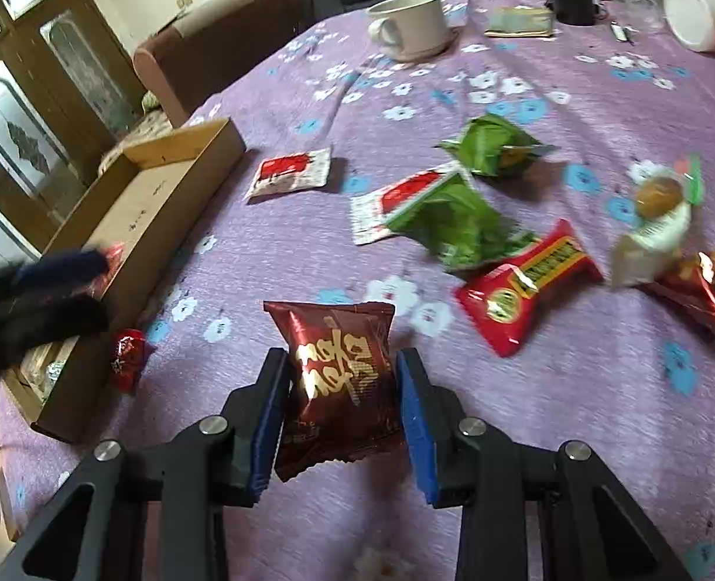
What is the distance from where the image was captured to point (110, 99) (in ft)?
7.399

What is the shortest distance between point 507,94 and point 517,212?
120mm

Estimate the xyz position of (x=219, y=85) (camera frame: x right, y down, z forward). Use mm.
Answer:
(-558, -832, 1219)

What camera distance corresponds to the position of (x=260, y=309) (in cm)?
19.1

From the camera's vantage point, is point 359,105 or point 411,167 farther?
point 359,105

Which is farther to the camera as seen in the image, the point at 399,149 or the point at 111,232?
the point at 111,232

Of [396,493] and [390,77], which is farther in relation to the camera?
[390,77]

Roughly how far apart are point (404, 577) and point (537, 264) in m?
0.128

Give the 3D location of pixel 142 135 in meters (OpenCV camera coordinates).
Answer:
(-1.486, -1.062, 2.001)

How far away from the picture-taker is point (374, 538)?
108 millimetres

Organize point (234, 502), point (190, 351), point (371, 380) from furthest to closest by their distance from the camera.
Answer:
1. point (190, 351)
2. point (371, 380)
3. point (234, 502)

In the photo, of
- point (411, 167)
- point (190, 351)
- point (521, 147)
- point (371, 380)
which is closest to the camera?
point (371, 380)

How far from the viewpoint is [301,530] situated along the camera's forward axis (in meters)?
0.117

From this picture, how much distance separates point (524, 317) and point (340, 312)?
0.232ft

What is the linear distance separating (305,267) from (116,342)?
0.143 metres

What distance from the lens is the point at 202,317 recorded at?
0.203 metres

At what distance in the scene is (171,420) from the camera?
0.165m

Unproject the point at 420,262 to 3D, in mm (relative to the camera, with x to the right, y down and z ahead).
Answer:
(31, -14, 174)

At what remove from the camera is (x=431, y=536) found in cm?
10.3

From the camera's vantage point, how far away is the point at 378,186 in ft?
0.715

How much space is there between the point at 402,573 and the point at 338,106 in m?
0.334

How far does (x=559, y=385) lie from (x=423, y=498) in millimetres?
65

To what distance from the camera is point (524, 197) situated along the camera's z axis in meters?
0.173
